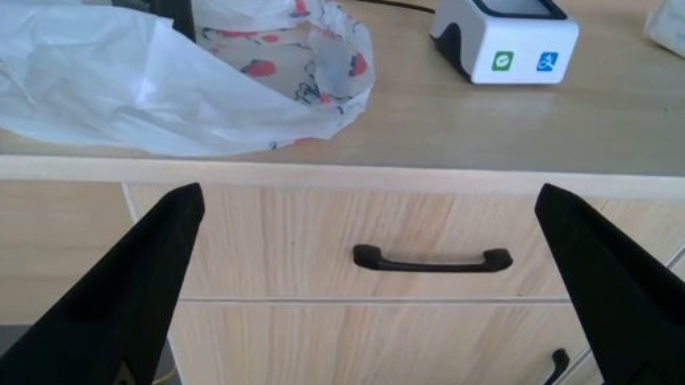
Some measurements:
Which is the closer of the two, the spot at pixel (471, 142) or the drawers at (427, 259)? The spot at pixel (471, 142)
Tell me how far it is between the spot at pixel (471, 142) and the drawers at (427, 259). About 10.9 cm
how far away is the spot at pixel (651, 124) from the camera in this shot About 36.7 cm
